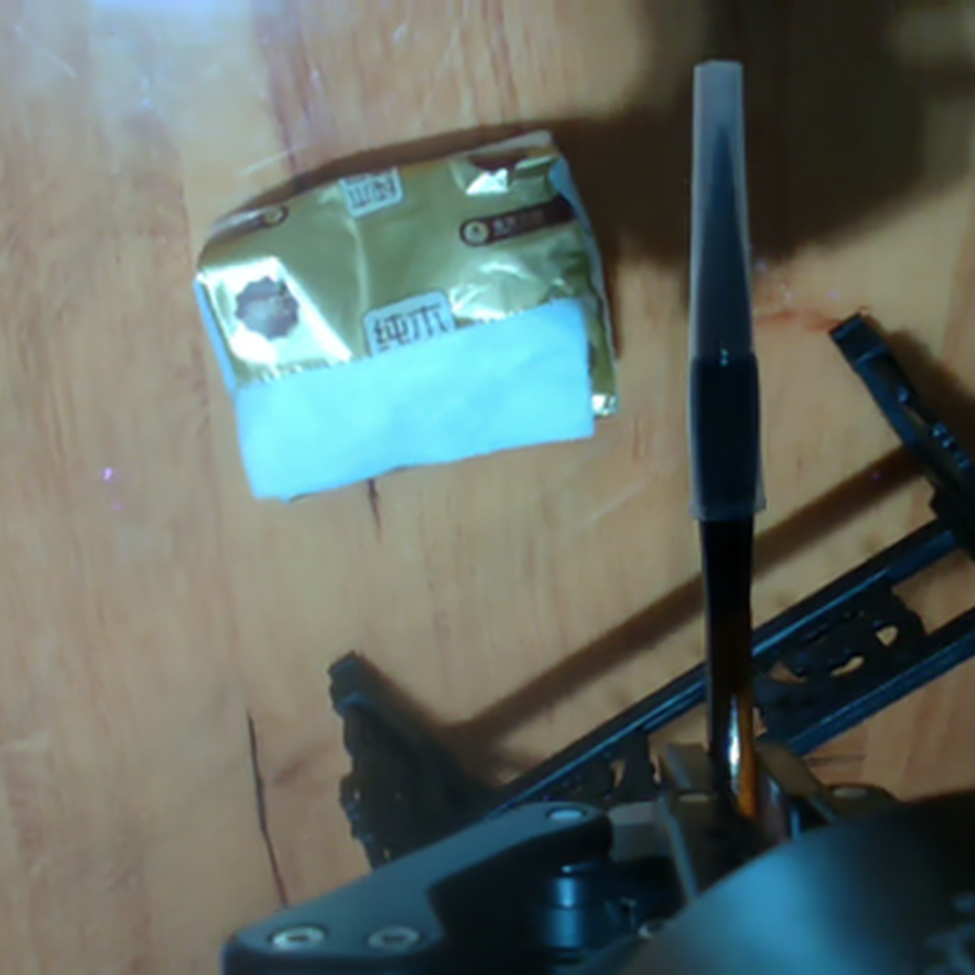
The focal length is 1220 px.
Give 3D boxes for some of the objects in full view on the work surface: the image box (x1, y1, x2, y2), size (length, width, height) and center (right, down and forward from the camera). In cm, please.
1. gold tissue pack: [195, 133, 618, 417]; [12.3, 6.8, 6.4]; [-2.8, -7.6, 39.6] cm

